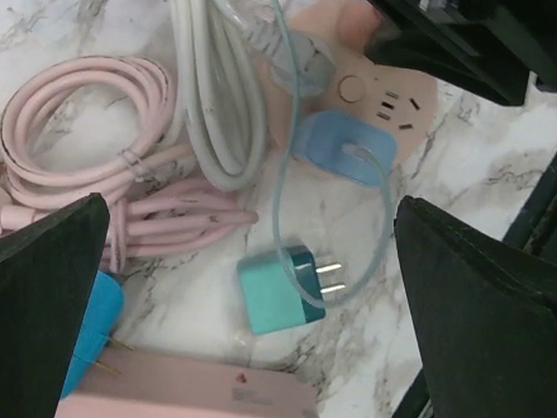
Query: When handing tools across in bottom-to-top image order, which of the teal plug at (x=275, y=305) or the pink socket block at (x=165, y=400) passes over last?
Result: the teal plug
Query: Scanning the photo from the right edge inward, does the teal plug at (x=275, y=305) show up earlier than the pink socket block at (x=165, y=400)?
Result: yes
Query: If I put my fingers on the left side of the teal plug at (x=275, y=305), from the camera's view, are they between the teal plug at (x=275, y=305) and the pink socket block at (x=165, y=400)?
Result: yes
